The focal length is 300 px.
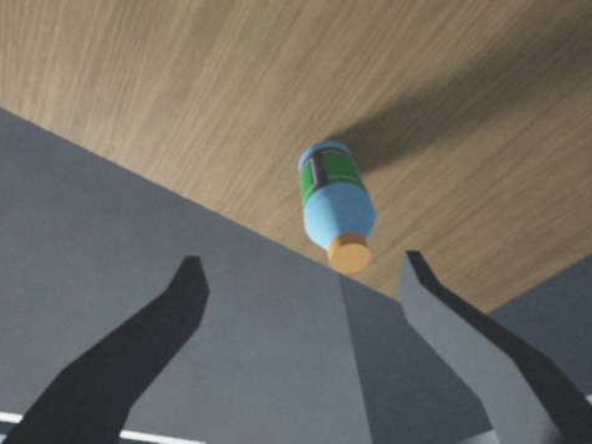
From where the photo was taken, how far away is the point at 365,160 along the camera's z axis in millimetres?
325

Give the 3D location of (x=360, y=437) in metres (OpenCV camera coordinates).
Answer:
(0.131, 0.435, 0.598)

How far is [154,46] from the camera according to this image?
9.88 inches

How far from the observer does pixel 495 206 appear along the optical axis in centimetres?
37.2

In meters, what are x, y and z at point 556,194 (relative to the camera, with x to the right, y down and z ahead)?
(0.324, -0.035, 0.364)

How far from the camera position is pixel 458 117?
0.982 feet

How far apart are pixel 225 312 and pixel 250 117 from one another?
0.44 metres

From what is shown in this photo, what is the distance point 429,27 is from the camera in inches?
9.85

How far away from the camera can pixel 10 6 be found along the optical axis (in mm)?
231

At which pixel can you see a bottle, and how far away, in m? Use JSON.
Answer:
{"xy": [337, 205], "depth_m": 0.228}

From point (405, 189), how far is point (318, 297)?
535mm

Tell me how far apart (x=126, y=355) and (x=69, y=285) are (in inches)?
19.04

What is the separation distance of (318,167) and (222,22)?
0.463 ft

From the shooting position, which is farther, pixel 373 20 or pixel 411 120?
pixel 411 120

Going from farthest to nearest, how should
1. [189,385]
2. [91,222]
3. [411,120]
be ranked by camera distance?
[91,222] → [189,385] → [411,120]

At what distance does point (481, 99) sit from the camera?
0.948 ft

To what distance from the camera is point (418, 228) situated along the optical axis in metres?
0.39

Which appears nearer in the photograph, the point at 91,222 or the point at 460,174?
the point at 460,174
